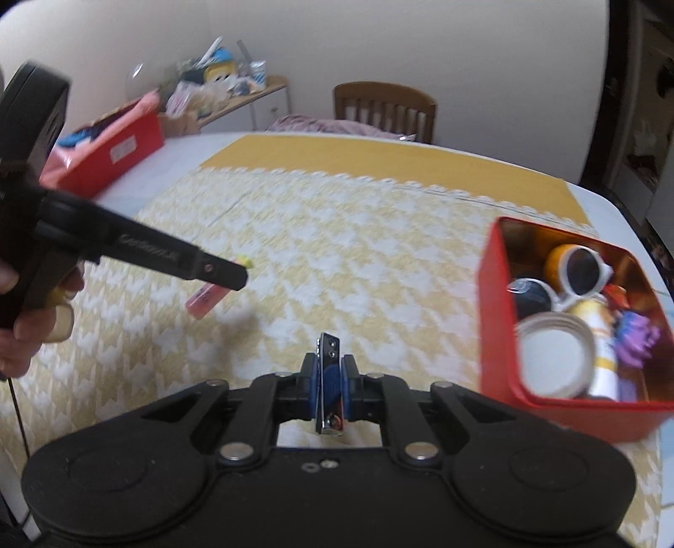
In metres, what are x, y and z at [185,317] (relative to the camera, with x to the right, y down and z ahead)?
(-0.135, 0.028, 0.273)

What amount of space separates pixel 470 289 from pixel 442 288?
2.9cm

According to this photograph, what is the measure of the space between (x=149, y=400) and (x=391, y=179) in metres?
0.410

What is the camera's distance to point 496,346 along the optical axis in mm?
187

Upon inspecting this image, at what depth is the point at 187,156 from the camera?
0.591m

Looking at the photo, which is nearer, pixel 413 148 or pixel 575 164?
pixel 413 148

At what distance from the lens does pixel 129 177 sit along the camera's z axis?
1.858ft

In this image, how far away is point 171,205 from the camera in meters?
0.431

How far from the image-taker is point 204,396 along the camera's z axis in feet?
0.260

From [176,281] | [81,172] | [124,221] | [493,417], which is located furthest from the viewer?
[81,172]

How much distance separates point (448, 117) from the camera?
40.94 inches

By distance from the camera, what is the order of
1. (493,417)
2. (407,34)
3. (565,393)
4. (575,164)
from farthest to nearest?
(575,164) → (407,34) → (565,393) → (493,417)

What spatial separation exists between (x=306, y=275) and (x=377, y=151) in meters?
0.331

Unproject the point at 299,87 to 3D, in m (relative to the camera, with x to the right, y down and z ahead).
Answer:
(-0.128, -0.844, 1.122)

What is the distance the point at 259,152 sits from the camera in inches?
21.57

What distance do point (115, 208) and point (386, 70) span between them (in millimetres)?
1053

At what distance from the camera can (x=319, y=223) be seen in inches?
14.34

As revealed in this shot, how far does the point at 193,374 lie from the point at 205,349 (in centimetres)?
2.5

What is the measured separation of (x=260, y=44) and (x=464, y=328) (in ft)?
4.472

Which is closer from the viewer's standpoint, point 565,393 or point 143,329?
point 565,393

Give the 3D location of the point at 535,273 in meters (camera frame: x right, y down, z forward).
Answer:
(0.209, -0.015, 0.270)

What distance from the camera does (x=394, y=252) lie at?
32.1cm

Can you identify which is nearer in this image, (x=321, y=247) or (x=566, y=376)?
(x=566, y=376)
